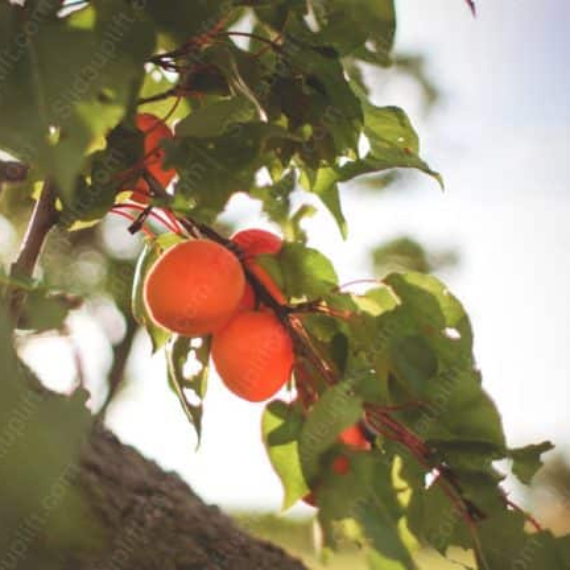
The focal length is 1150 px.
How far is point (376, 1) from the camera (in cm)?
55.8
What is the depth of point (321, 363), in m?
0.59
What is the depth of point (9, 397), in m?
0.33
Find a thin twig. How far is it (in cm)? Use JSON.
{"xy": [33, 243], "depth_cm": 60.0}
